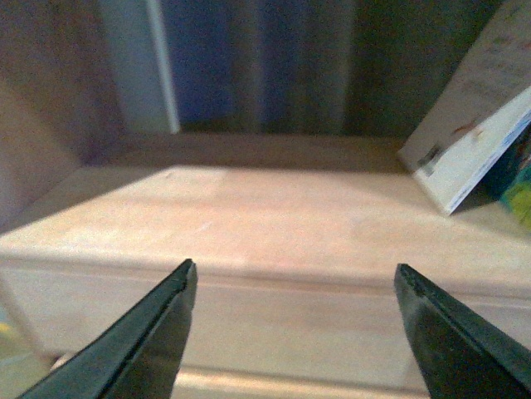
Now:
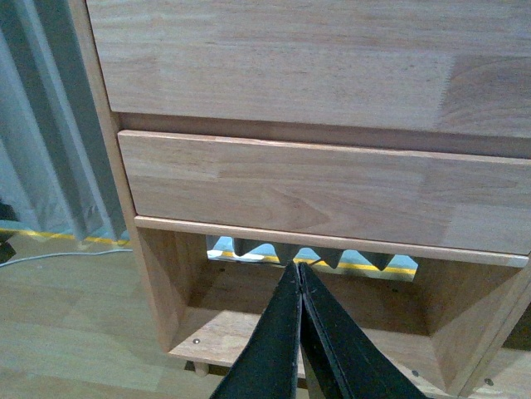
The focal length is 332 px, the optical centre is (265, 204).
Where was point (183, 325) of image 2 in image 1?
out of view
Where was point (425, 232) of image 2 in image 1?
out of view
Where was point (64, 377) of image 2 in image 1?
out of view
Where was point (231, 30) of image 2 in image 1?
hidden
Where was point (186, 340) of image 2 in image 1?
out of view
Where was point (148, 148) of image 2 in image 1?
hidden
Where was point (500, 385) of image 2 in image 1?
out of view
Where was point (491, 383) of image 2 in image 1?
out of view
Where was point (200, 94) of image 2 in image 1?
hidden
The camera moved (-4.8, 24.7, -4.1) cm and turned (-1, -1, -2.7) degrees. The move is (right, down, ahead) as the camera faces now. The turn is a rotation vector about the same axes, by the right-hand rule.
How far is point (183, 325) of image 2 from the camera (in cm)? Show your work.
Match in image 1: out of view, so can't triangulate
Depth by eye: about 70.7 cm
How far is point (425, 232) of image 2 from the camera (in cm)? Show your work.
Match in image 1: out of view, so can't triangulate
Depth by eye: about 43.1 cm
